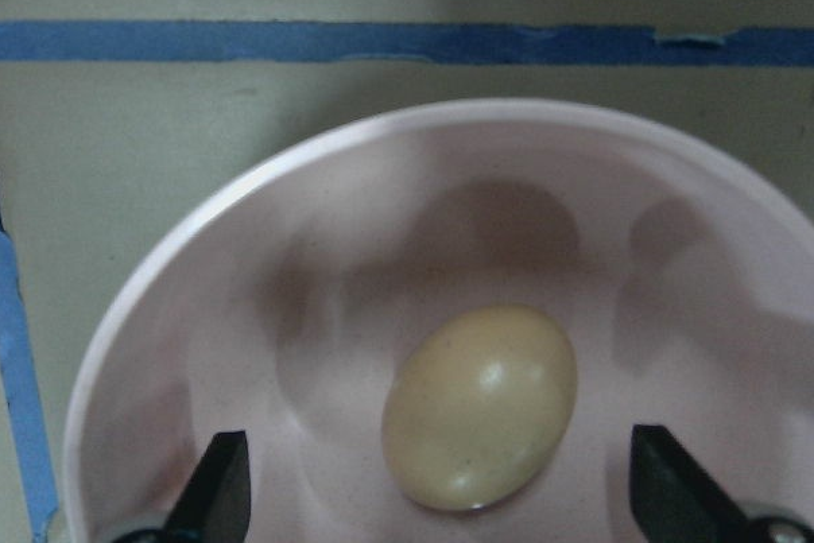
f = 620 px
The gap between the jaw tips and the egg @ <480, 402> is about 2.2 centimetres.
